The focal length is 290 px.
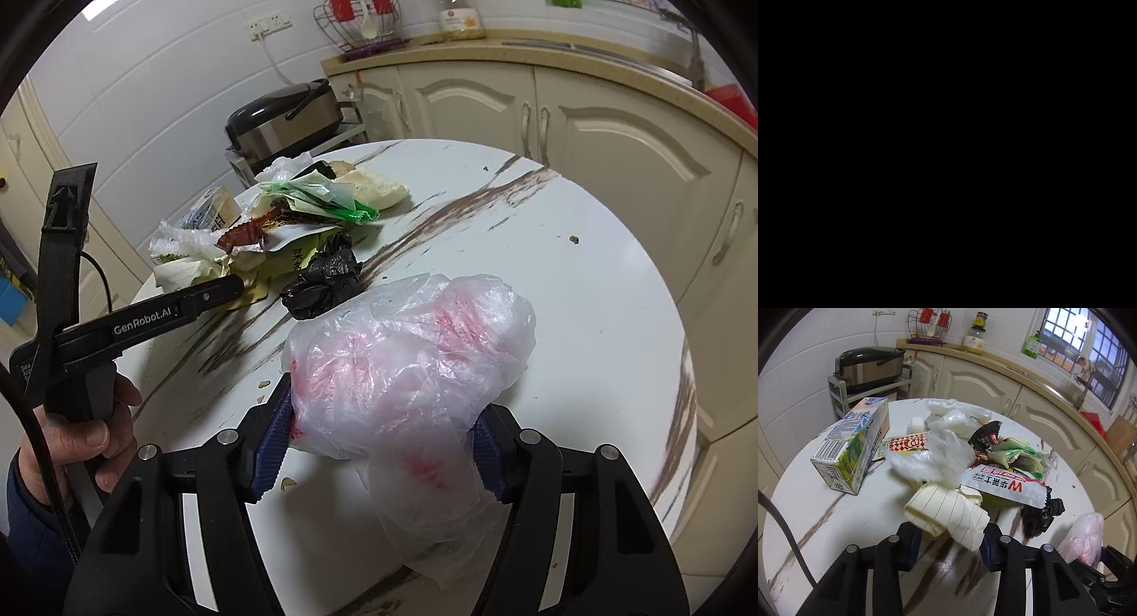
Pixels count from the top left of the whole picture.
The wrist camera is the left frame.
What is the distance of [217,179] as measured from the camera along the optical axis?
0.894 metres

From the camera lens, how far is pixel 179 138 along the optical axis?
72.0 centimetres

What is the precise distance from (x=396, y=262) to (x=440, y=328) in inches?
3.85

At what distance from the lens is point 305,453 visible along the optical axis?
4.99 inches

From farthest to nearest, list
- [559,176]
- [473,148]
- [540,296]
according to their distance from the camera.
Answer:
[473,148] > [559,176] > [540,296]

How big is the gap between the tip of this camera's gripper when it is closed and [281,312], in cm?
9.6

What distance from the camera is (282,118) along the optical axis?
659mm

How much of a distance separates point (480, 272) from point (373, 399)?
11.1 cm

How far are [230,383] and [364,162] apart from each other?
265 mm

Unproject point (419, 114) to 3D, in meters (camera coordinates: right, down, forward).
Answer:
(0.124, -0.544, 0.698)

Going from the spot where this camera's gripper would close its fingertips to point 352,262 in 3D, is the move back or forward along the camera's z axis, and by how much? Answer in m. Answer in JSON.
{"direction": "forward", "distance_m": 0.037}

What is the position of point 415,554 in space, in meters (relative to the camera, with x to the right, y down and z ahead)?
(0.016, 0.099, 0.085)

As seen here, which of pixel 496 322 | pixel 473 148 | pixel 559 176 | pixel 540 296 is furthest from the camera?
pixel 473 148

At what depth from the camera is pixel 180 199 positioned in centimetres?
84.8

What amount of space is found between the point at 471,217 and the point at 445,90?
0.599 m

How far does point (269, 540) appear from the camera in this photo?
3.95 inches

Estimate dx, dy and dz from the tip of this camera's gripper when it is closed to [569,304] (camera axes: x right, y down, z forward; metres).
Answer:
(0.103, -0.038, 0.004)

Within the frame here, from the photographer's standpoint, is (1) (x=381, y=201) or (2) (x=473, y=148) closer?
(1) (x=381, y=201)

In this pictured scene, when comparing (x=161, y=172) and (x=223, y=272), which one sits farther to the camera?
(x=161, y=172)

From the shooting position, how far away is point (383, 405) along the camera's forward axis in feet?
0.282

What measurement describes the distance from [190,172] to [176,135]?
161mm

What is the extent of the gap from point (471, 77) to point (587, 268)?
591 millimetres

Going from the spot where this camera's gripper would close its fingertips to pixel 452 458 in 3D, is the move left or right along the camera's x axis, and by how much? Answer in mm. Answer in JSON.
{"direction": "right", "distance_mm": 25}

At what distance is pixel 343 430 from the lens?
8.8 cm

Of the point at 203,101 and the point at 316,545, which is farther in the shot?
the point at 203,101

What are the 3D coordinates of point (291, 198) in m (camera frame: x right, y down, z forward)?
(-0.054, -0.069, 0.174)

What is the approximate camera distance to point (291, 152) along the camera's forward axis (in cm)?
74.8
